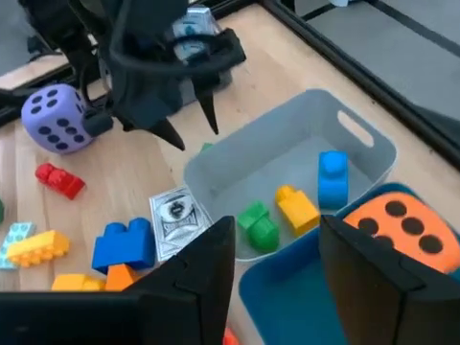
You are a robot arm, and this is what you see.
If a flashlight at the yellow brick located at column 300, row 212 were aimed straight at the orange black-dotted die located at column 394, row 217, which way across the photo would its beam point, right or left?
right
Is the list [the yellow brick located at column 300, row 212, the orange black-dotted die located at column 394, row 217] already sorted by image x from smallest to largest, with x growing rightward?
yes
